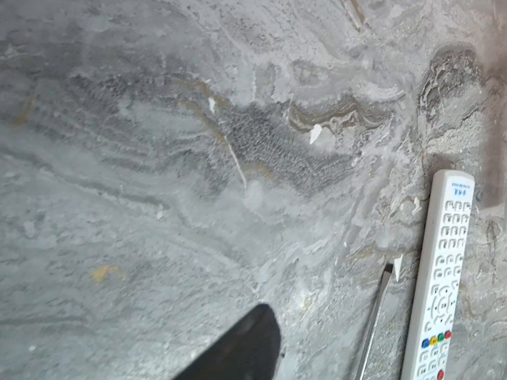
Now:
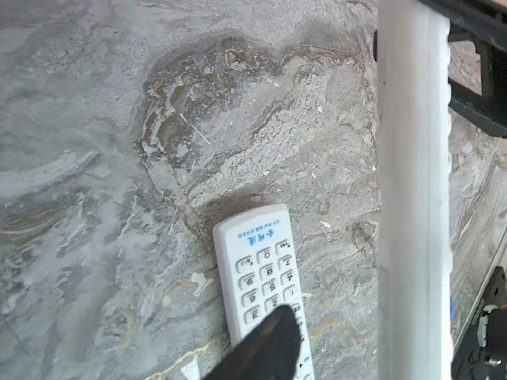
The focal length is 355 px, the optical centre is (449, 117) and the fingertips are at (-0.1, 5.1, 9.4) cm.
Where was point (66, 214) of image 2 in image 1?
[384, 122]
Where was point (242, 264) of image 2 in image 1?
[449, 205]
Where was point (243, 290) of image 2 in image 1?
[444, 223]
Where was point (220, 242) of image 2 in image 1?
[441, 182]
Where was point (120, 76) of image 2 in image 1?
[424, 51]
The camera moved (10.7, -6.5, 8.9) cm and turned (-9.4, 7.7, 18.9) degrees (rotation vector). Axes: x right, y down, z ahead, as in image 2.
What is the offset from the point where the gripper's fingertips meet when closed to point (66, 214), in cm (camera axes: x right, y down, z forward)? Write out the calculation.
Same point in image 1: (384, 122)
Lens distortion: small
Corrected for the turn = (384, 122) rotated by (9.4, -7.7, -18.9) degrees = (329, 93)
Shift in x = 329 - 66 = 263 px
Pixels from centre = 329 - 449 = -120 px
Depth = (focal length * move right - pixels from centre * move ahead) / shift = (355 * 10.7 - (-120) * 8.9) / 263 = (3798.5 - (-1068)) / 263 = 4866.5 / 263 = 18.5 cm
Right of the camera: about -20.1 cm
Down from the camera: about 4.7 cm
From the fingertips = (right, down, depth) - fingertips = (-20.1, 4.7, 18.5) - (-0.1, 5.1, 9.4) = (-20.0, -0.4, 9.1) cm
Is that point where the fingertips would close? no
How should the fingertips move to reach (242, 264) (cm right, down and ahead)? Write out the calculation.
Same point in image 1: (449, 205)
Lens distortion: small
Corrected for the turn = (449, 205) rotated by (9.4, -7.7, -18.9) degrees = (421, 149)
Shift in x = 421 - 242 = 179 px
Pixels from centre = 421 - 449 = -28 px
Depth = (focal length * move right - pixels from centre * move ahead) / shift = (355 * 10.7 - (-28) * 8.9) / 179 = (3798.5 - (-249.2)) / 179 = 4047.7 / 179 = 22.6 cm
Right of the camera: about -13.2 cm
Down from the camera: about 8.7 cm
From the fingertips = (right, down, depth) - fingertips = (-13.2, 8.7, 22.6) - (-0.1, 5.1, 9.4) = (-13.1, 3.6, 13.2) cm
Is that point where the fingertips would close? no
